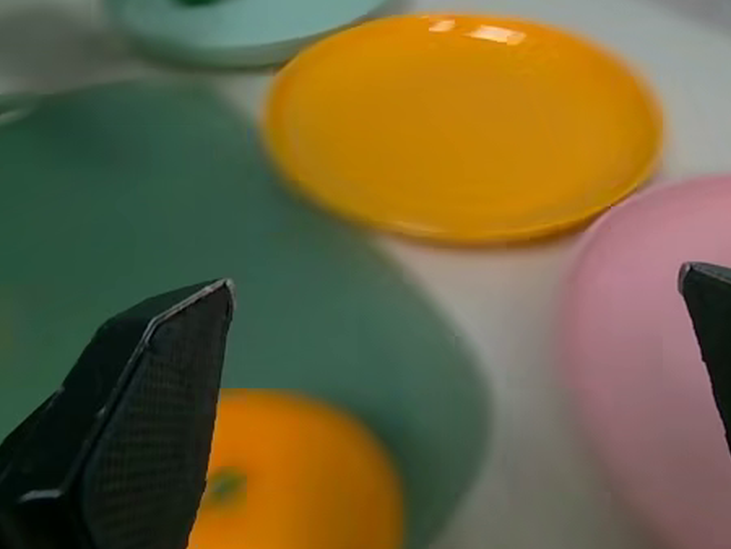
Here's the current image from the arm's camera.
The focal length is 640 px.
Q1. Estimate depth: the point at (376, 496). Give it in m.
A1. 0.150

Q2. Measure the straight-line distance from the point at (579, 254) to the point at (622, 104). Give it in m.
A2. 0.134

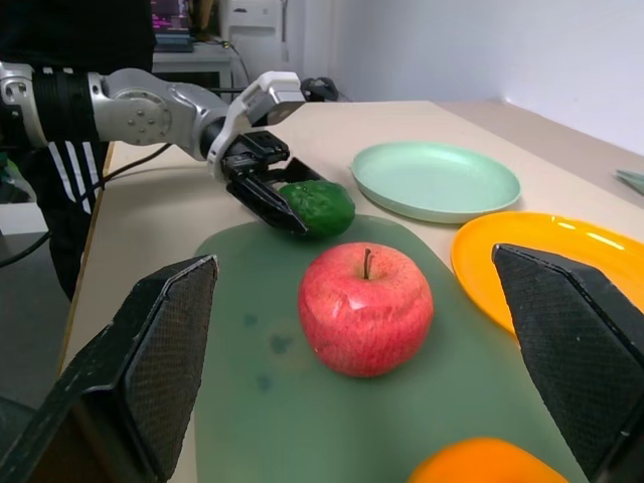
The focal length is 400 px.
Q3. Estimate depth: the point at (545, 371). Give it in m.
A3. 0.079

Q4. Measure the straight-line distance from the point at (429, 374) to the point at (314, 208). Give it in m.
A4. 0.158

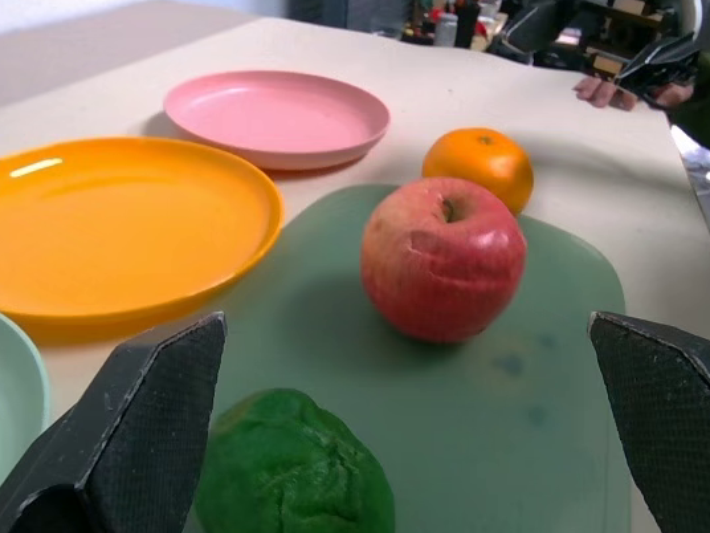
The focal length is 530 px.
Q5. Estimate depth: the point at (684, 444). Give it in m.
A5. 0.072

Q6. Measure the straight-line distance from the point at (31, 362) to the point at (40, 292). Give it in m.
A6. 0.081

